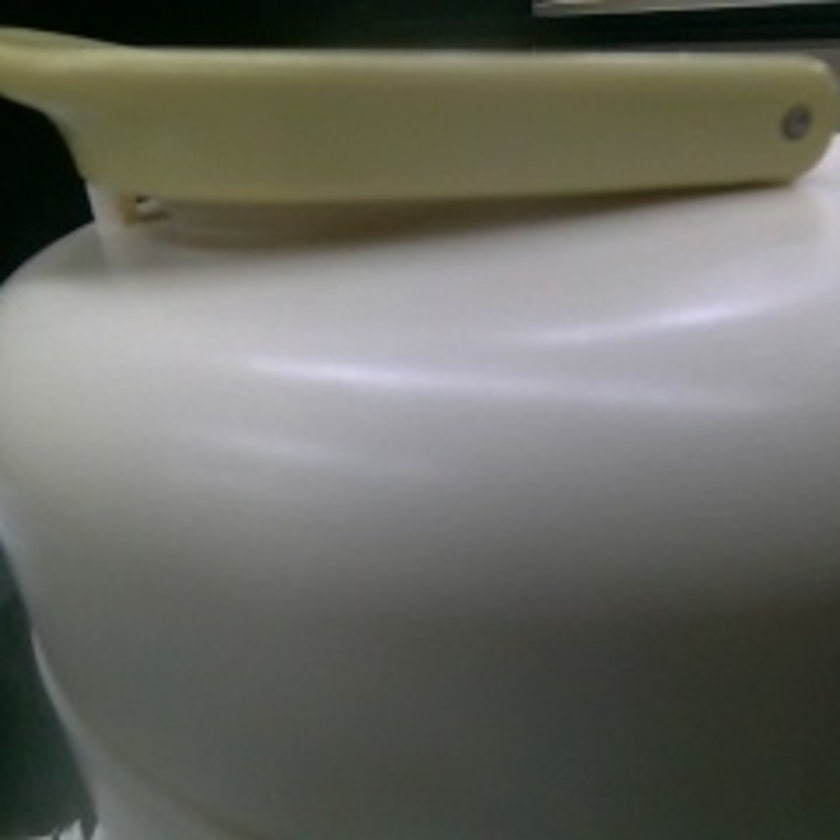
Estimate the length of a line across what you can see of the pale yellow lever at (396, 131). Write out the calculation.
Real size ≈ 1.1 cm
Endpoints: (395, 201), (399, 51)
Size in pixels = sqrt((399 - 395)^2 + (201 - 51)^2) = 150 px
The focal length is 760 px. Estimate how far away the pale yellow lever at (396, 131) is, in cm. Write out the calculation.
Depth = focal length * real size / size in pixels = 760 * 1.1 / 150 = 5.6 cm
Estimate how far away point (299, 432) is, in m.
0.049
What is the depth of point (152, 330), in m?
0.056
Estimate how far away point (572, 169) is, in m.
0.062
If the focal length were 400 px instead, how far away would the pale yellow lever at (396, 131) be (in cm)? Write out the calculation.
Depth = focal length * real size / size in pixels = 400 * 1.1 / 150 = 2.9 cm
